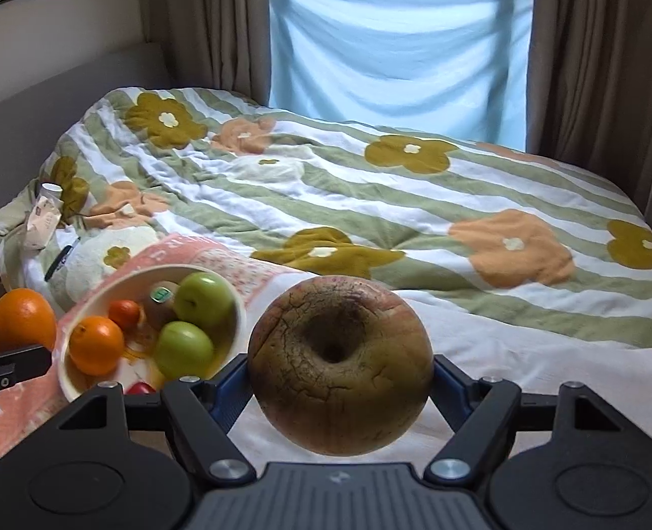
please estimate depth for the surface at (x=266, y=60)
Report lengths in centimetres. 147.6 cm
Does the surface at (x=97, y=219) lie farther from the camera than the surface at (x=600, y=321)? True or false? true
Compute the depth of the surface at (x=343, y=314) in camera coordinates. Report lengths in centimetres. 11.8 cm
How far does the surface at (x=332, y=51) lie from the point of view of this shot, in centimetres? 140.6 cm
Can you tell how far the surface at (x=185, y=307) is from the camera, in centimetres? 31.8 cm
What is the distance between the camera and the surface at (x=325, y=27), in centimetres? 134.6 cm
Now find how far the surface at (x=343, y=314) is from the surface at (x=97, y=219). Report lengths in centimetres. 99.9 cm
